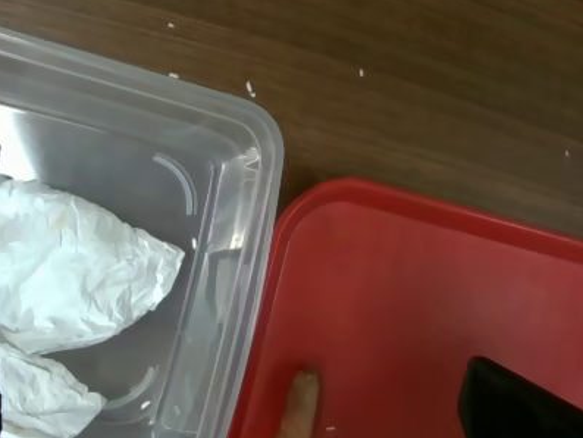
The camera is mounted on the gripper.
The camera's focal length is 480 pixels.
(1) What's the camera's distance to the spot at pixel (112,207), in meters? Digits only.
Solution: 0.26
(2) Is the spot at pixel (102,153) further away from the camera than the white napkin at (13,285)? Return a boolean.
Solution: True
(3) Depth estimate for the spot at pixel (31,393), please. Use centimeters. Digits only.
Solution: 22
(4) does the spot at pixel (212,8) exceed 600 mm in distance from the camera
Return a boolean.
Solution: False
